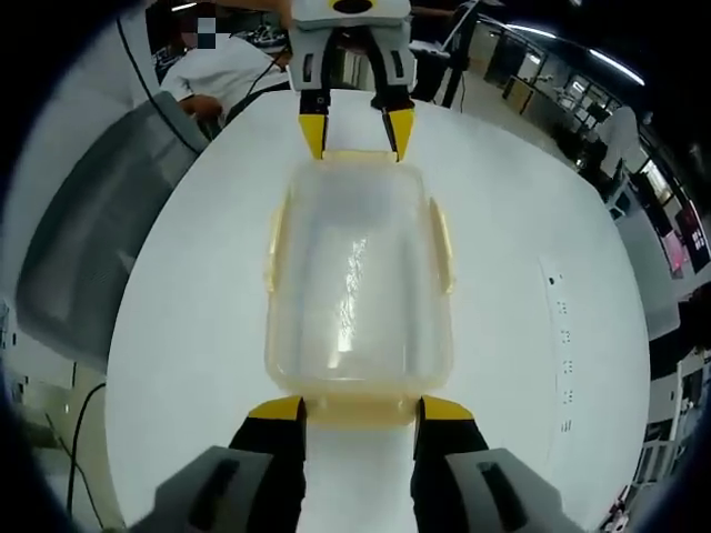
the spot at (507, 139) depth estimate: 44 centimeters
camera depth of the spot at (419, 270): 23 centimeters
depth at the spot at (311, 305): 20 centimeters
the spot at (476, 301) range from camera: 23 centimeters
